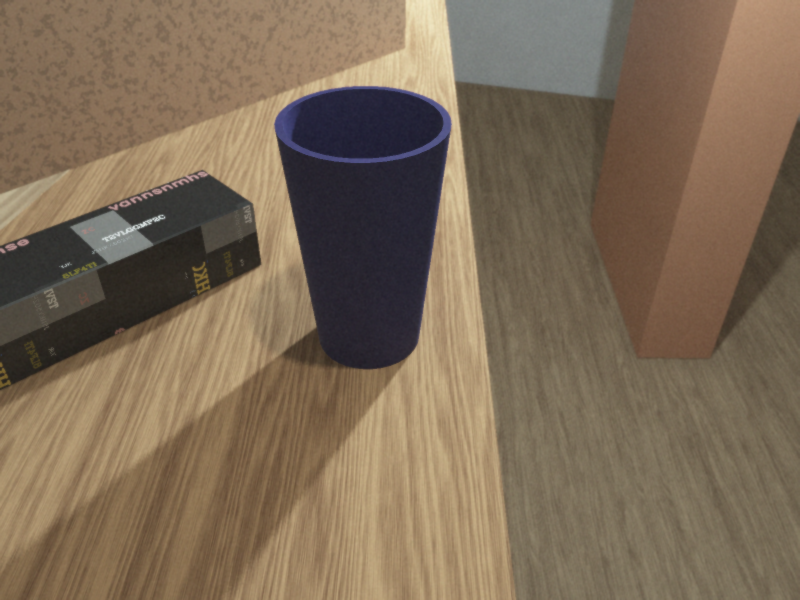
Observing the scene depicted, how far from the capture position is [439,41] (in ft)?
2.088

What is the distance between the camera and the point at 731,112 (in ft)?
4.317

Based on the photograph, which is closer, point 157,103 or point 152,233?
point 152,233

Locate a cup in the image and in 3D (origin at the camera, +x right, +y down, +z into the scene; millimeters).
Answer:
[365,213], at (-12, -31, 260)

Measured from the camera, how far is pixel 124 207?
349 mm

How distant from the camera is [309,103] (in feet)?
0.943

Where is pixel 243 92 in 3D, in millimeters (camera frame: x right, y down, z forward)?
(-111, -147, 523)

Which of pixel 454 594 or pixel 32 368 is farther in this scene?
pixel 32 368

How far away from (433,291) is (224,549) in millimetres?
162

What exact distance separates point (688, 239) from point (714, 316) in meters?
0.227

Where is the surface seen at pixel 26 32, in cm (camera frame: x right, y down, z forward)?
(-20.4, -14.6, 40.2)

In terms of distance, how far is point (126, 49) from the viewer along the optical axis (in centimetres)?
44.7

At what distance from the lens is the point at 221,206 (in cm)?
35.1

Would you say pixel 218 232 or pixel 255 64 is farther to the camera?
pixel 255 64

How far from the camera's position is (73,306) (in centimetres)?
31.2

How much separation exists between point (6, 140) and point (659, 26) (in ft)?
4.808

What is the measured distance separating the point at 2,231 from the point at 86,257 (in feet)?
0.389

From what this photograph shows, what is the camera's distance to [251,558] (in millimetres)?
247
